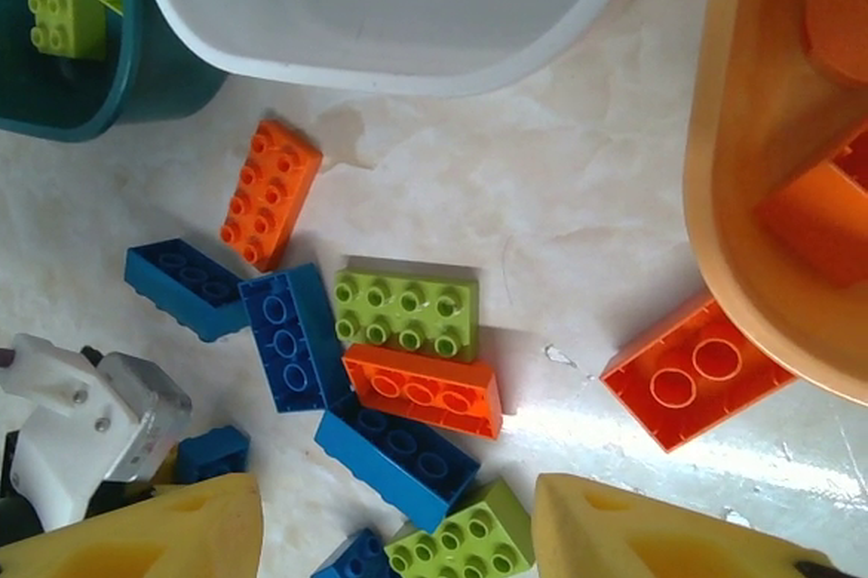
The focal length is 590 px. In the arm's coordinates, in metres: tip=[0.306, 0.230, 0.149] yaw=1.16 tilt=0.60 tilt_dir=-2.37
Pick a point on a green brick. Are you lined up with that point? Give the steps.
Green brick: at (428, 316)
Going straight down, the gripper lands at: (601, 303)
Offset right in the picture ≈ -0.063 m
Offset up in the picture ≈ -0.012 m
Picture right, in the arm's axes = (cos(yaw), sin(yaw)) = (cos(1.16), sin(1.16)) = (0.399, 0.917)
Picture up, in the arm's axes = (-sin(yaw), cos(yaw)) = (-0.917, 0.399)
Move = offset right · picture right + offset up · picture up = -0.063 · (0.399, 0.917) + (-0.012) · (-0.917, 0.399) = (-0.014, -0.063) m
Goal = tip + move = (0.306, 0.230) + (-0.014, -0.063) = (0.292, 0.167) m
Length of the move = √((-0.014)² + (-0.063)²) = 0.065 m
Lined up (within 0.02 m)? 0.065 ≥ 0.02, so no
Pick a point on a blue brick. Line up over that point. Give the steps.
Blue brick: at (166, 271)
Going straight down, the gripper lands at: (601, 303)
Offset right in the picture ≈ -0.197 m
Offset up in the picture ≈ -0.005 m, ignoring height (the point only appears above the landing spot because of the viewpoint)
Picture right, in the arm's axes = (cos(yaw), sin(yaw)) = (cos(1.16), sin(1.16)) = (0.399, 0.917)
Picture up, in the arm's axes = (-sin(yaw), cos(yaw)) = (-0.917, 0.399)
Move = offset right · picture right + offset up · picture up = -0.197 · (0.399, 0.917) + (-0.005) · (-0.917, 0.399) = (-0.074, -0.183) m
Goal = tip + move = (0.306, 0.230) + (-0.074, -0.183) = (0.232, 0.047) m
Length of the move = √((-0.074)² + (-0.183)²) = 0.197 m
Lined up to begin with (within 0.02 m)? 0.197 ≥ 0.02, so no
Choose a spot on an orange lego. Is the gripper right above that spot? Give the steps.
Orange lego: at (279, 171)
Going straight down, the gripper lands at: (601, 303)
Offset right in the picture ≈ -0.134 m
Offset up in the picture ≈ 0.044 m
Picture right, in the arm's axes = (cos(yaw), sin(yaw)) = (cos(1.16), sin(1.16)) = (0.399, 0.917)
Picture up, in the arm's axes = (-sin(yaw), cos(yaw)) = (-0.917, 0.399)
Move = offset right · picture right + offset up · picture up = -0.134 · (0.399, 0.917) + 0.044 · (-0.917, 0.399) = (-0.094, -0.105) m
Goal = tip + move = (0.306, 0.230) + (-0.094, -0.105) = (0.212, 0.125) m
Length of the move = √((-0.094)² + (-0.105)²) = 0.141 m
Lined up (within 0.02 m)? 0.141 ≥ 0.02, so no
